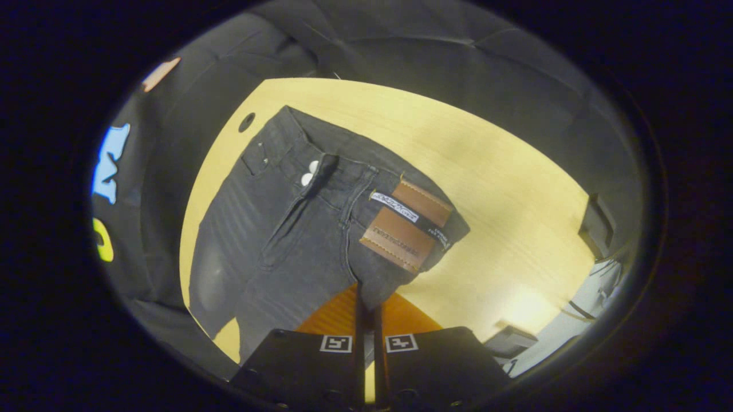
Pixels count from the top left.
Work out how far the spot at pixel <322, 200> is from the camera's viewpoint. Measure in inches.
6.6 in
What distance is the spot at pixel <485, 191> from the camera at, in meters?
0.139 m
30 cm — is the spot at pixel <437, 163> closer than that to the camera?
yes
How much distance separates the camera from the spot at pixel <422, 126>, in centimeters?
16.5 cm
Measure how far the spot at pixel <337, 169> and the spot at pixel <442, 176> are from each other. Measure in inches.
3.8 in
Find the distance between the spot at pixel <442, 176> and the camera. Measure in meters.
0.153 m
